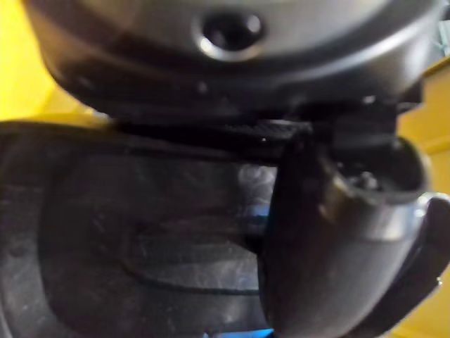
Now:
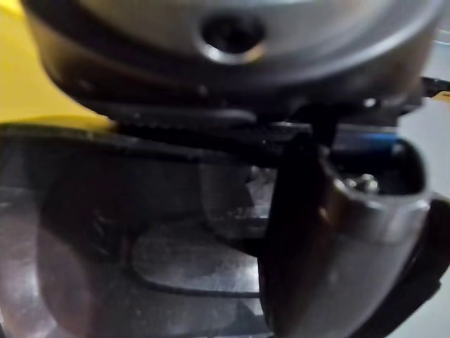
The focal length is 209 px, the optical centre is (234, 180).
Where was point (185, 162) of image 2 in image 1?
moved
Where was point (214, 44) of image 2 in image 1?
moved
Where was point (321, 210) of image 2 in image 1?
on the gripper
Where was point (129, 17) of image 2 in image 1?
on the gripper
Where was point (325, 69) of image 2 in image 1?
moved
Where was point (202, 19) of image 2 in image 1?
on the gripper
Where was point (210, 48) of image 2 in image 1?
moved
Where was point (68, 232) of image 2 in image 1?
moved
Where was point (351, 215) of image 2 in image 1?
on the gripper
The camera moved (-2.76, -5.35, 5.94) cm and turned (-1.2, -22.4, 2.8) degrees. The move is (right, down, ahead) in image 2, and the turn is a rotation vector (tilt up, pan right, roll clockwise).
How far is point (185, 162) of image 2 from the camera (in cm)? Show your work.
In image 1: it moved, so can't triangulate
Estimated depth ≈ 8.8 cm
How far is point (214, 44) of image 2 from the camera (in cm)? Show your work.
In image 1: it moved, so can't triangulate
Estimated depth ≈ 4.6 cm
